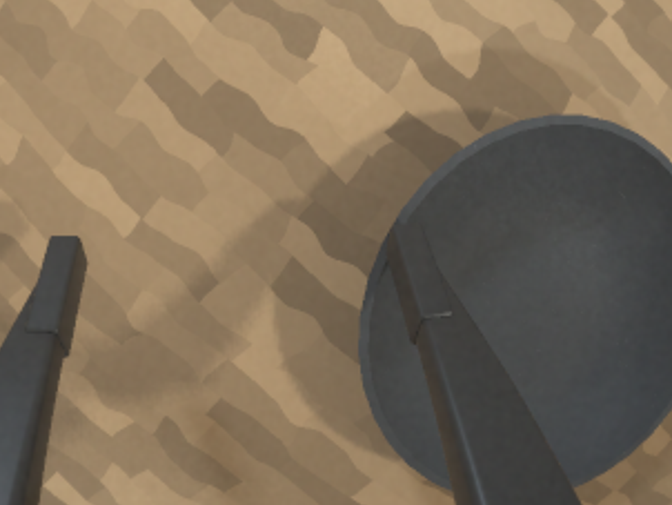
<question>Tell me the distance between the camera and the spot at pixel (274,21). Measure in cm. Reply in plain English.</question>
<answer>18.0 centimeters from the camera.</answer>
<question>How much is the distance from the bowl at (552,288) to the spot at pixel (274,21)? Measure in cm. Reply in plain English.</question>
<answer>13.4 centimeters or so.</answer>
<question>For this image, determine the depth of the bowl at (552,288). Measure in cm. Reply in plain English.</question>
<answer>It's about 19.6 centimeters away.</answer>
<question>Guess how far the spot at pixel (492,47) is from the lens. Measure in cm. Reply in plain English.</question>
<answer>About 18.6 centimeters from the camera.</answer>
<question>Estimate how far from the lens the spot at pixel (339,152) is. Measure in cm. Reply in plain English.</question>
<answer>Roughly 18.8 centimeters.</answer>
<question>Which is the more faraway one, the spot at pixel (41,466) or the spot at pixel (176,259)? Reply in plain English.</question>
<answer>Probably the spot at pixel (176,259).</answer>
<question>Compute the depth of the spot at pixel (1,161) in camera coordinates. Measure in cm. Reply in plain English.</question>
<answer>18.1 centimeters, roughly.</answer>
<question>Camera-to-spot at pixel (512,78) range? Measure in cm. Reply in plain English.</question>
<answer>It's 18.8 centimeters away.</answer>
